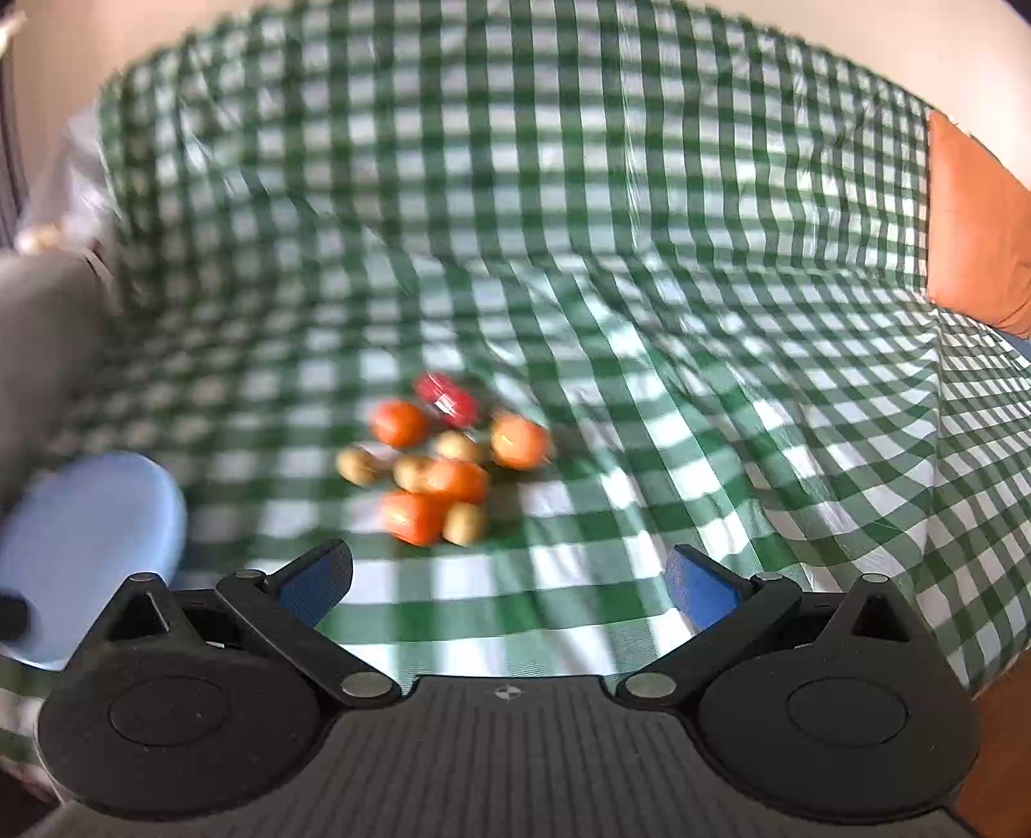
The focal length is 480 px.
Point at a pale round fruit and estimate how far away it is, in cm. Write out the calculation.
Position in the image: (467, 522)
Endpoints: (460, 545), (470, 503)
Size in the image = sqrt((470 - 460)^2 + (545 - 503)^2) = 43 px
True size: about 2.6 cm
Depth = focal length * true size / size in the image = 480 * 2.6 / 43 = 29.0 cm
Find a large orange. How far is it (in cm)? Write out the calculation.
Position in the image: (456, 481)
Endpoints: (423, 477), (488, 484)
Size in the image = sqrt((488 - 423)^2 + (484 - 477)^2) = 65 px
True size: about 4.1 cm
Depth = focal length * true size / size in the image = 480 * 4.1 / 65 = 30.3 cm
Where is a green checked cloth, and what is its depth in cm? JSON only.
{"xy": [653, 222], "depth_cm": 58.9}
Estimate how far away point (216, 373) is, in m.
0.422
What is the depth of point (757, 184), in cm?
57.9
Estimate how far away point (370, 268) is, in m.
0.524
